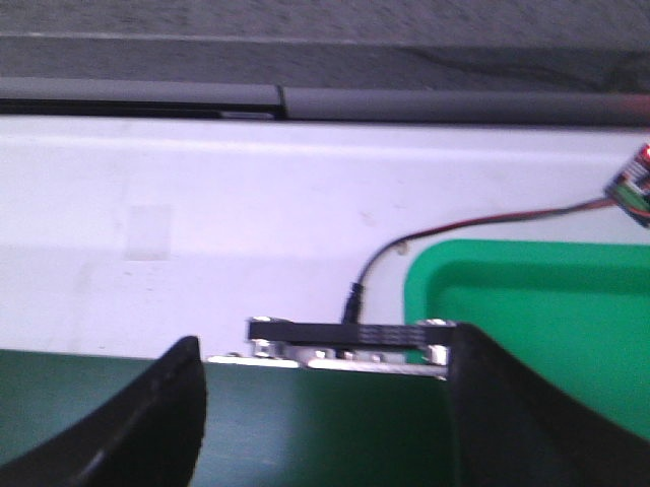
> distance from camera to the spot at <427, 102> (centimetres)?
34.5 centimetres from the camera.
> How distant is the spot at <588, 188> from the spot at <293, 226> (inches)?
Roughly 7.7 inches in a straight line.
